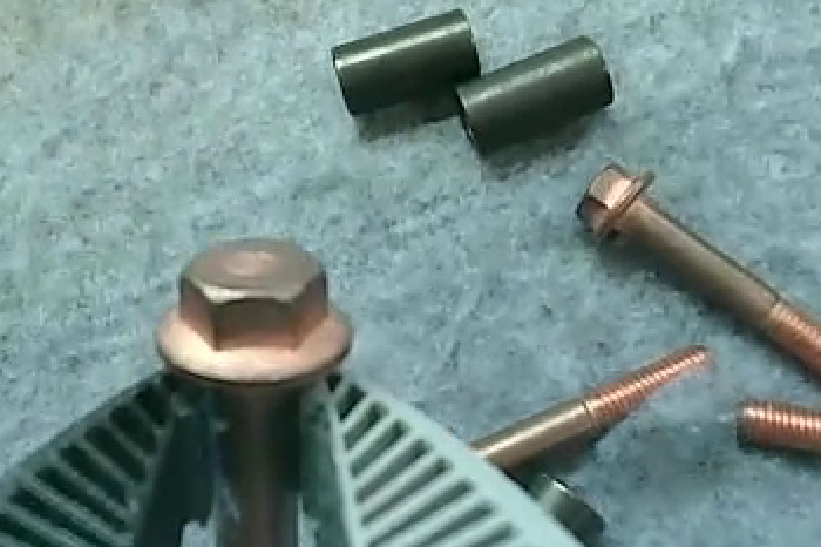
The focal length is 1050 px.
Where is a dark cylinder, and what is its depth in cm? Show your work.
Pixel: (557, 85)
Opposite edges: (466, 126), (606, 66)
Span in pixels = √((606 - 466)² + (126 - 66)²) = 152 px
Actual span ≈ 3.5 cm
Depth = focal length × actual span / span in pixels = 1050 × 3.5 / 152 = 24.2 cm
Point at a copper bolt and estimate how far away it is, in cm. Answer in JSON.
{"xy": [615, 207], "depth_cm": 23.3}
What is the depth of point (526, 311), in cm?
24.6
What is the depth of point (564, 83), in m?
0.247
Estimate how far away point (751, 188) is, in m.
0.243
